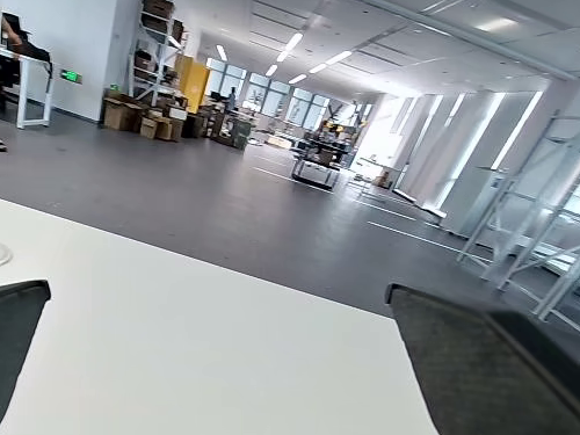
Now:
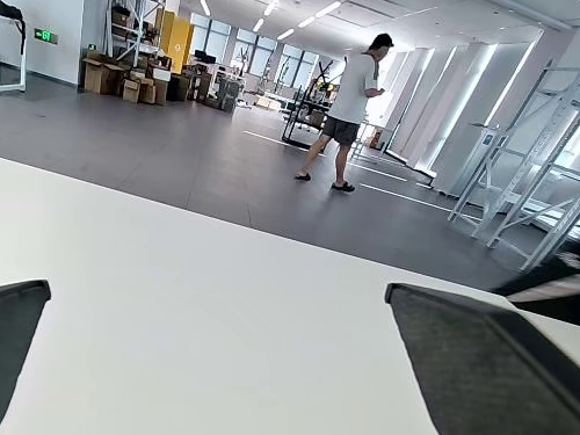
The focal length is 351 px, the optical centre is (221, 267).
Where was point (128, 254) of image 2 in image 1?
[139, 310]
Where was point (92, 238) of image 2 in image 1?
[105, 292]
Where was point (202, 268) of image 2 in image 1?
[210, 325]
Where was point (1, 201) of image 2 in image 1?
[22, 252]
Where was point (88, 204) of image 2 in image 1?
[103, 256]
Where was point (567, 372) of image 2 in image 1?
on the gripper
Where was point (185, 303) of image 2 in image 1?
[192, 364]
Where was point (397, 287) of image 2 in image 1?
on the gripper
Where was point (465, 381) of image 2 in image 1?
on the gripper
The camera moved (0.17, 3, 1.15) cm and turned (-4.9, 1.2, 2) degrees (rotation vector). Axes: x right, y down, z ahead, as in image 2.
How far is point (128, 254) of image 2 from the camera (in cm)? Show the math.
In image 1: (139, 310)
Lens distortion: small
Corrected for the turn = (139, 310) rotated by (4.9, -1.2, -2) degrees = (133, 283)
Shift in y = 283 − 254 = 29 px
Pixels from centre = 283 − 267 = 16 px
Depth = (focal length × move down − pixels from centre × move ahead) ÷ shift = (351 × 3 − 16 × 1.15) ÷ 29 = (1053 − 18.4) ÷ 29 = 1034.6 ÷ 29 = 35.7 cm
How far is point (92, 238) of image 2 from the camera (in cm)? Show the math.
In image 1: (105, 292)
Lens distortion: small
Corrected for the turn = (105, 292) rotated by (4.9, -1.2, -2) degrees = (98, 266)
Shift in y = 266 − 238 = 28 px
Pixels from centre = 266 − 267 = -1 px
Depth = (focal length × move down − pixels from centre × move ahead) ÷ shift = (351 × 3 − (-1) × 1.15) ÷ 28 = (1053 − (-1.15)) ÷ 28 = 1054.15 ÷ 28 = 37.6 cm
